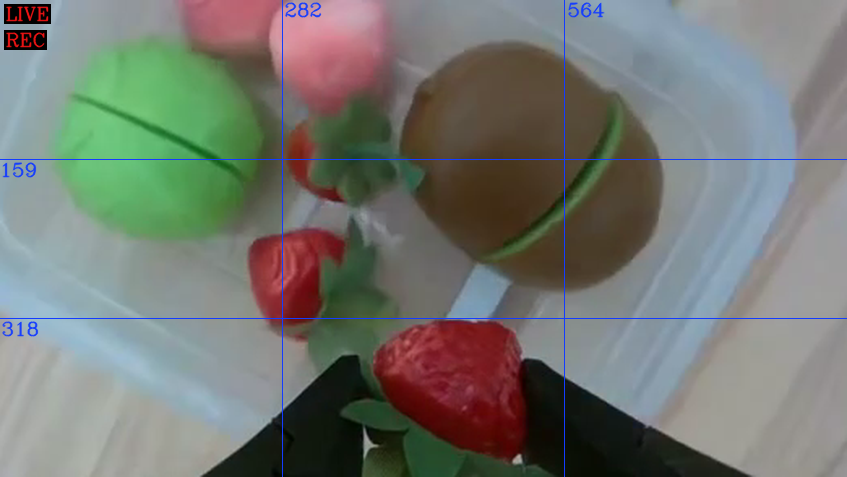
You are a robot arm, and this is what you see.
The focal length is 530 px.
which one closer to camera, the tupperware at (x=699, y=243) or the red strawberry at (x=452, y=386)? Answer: the red strawberry
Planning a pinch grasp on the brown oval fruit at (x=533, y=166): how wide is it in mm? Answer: 62 millimeters
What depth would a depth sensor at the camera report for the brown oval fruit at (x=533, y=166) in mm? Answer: 111 millimeters
